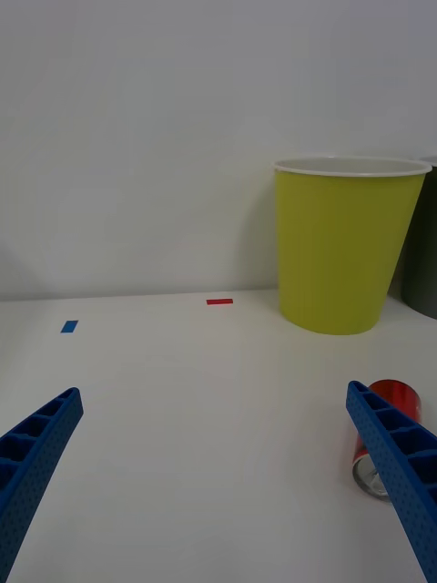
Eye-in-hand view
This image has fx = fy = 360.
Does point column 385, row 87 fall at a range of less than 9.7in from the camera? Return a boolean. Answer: false
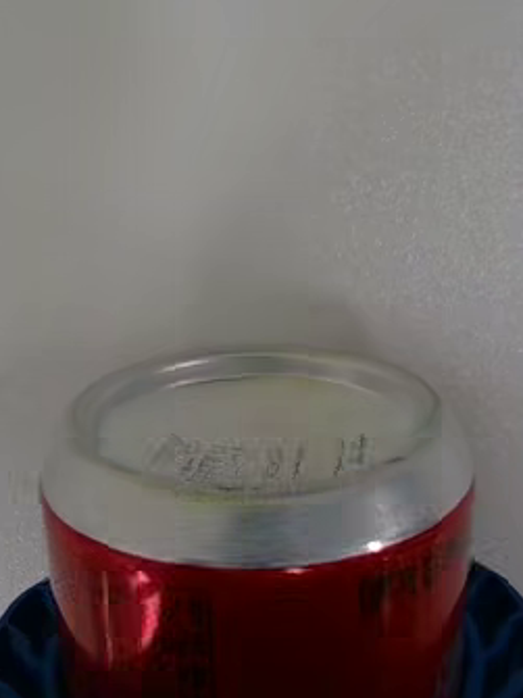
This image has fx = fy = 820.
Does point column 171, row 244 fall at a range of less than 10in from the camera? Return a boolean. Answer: true
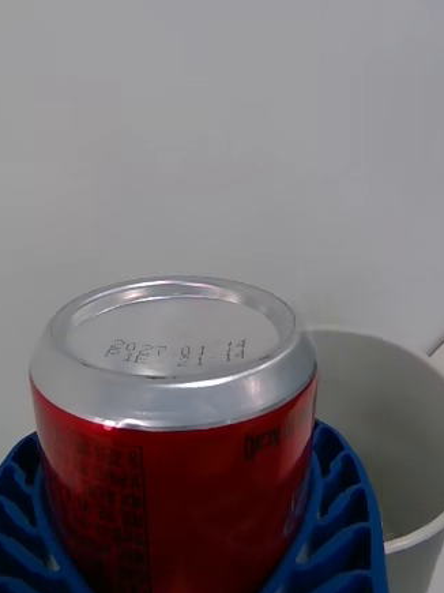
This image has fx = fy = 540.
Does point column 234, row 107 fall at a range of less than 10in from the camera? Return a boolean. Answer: false
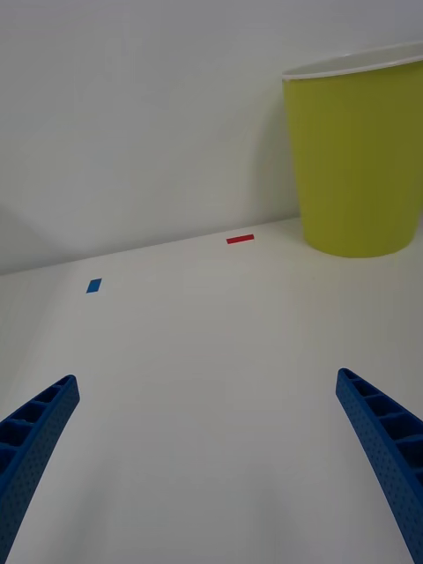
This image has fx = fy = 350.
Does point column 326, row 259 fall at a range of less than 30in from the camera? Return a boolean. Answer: true
